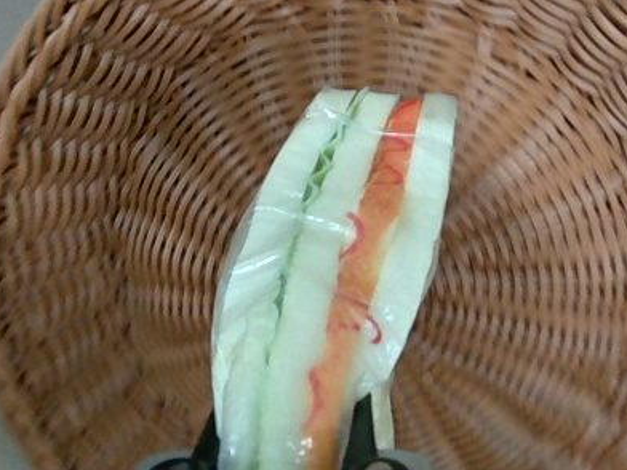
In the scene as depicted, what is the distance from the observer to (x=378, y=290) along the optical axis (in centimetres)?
15.6

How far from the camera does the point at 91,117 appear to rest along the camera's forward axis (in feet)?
0.778

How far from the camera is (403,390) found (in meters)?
0.266

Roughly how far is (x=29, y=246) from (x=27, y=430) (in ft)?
0.234

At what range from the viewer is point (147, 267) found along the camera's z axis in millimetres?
265

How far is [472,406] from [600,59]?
0.147 meters

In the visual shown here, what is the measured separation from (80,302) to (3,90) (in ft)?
0.303

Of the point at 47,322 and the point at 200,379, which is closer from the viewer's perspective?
the point at 47,322

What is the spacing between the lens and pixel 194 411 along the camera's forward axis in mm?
281

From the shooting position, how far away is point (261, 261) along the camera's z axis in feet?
0.523

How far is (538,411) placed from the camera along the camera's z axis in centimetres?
25.3

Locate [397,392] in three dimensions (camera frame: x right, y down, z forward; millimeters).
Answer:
(36, 68, 267)

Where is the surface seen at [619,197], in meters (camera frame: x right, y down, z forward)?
(0.116, -0.014, 0.228)

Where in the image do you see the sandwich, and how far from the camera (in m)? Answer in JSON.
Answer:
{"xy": [331, 288], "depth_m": 0.155}

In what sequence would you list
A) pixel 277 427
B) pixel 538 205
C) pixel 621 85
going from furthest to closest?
pixel 538 205, pixel 621 85, pixel 277 427

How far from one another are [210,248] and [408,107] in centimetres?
11.1

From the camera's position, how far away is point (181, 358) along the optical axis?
27.5 centimetres

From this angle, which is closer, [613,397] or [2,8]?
[613,397]
